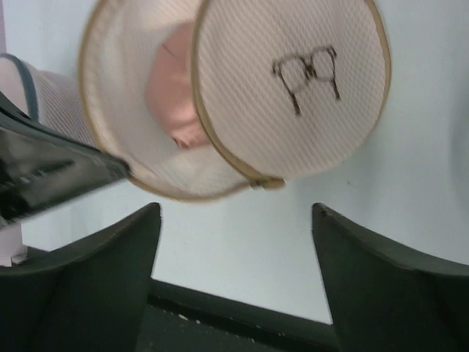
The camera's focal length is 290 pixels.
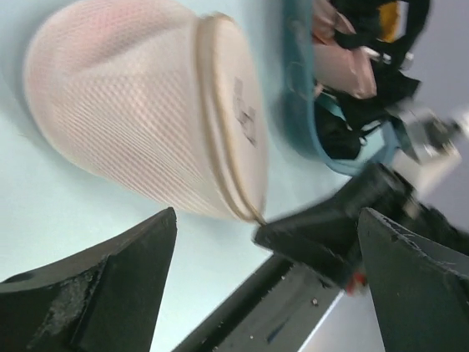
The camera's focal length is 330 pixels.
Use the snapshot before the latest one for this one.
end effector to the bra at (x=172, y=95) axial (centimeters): 9.8
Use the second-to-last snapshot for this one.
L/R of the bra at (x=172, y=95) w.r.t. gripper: left
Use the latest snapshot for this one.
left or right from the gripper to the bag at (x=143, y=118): left
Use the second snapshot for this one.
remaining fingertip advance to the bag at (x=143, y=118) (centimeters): 8.8
